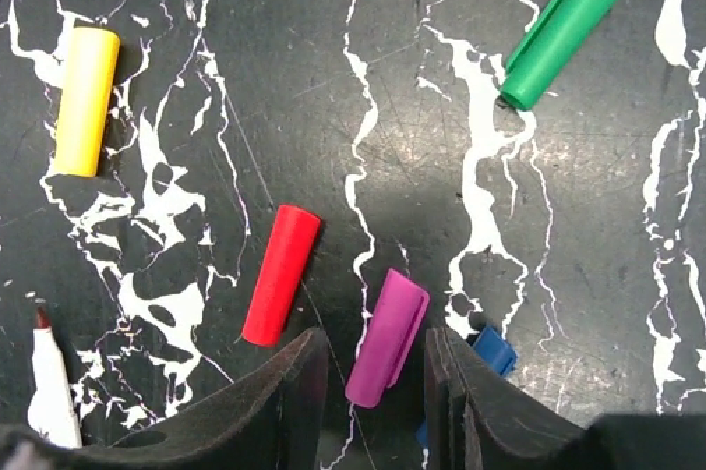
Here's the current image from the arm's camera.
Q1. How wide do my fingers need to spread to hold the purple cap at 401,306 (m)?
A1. Looks like 0.014 m.

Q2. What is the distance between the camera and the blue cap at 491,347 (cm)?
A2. Around 16.2 cm.

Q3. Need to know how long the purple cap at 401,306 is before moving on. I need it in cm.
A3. Estimated 4.1 cm.

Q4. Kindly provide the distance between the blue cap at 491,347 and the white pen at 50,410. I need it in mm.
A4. It comes to 139 mm.

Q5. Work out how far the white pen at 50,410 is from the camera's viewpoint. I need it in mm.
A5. Looks like 171 mm.

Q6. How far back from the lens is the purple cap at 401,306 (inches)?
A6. The depth is 6.3 in.

